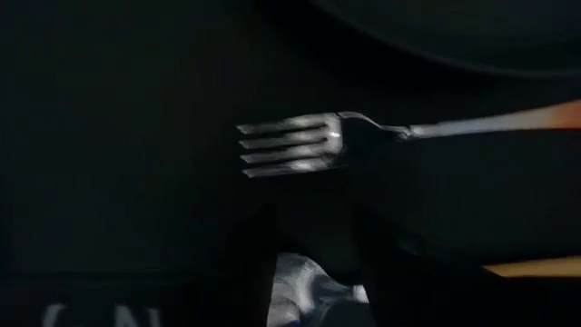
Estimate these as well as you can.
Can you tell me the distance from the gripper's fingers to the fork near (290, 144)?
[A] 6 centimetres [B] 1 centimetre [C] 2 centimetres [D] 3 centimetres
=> D
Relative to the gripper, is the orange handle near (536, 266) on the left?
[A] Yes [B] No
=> B
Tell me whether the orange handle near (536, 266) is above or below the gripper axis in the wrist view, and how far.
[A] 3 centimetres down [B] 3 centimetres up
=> A
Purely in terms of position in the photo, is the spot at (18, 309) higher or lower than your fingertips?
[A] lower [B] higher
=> A
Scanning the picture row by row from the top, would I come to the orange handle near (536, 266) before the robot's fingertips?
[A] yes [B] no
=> B
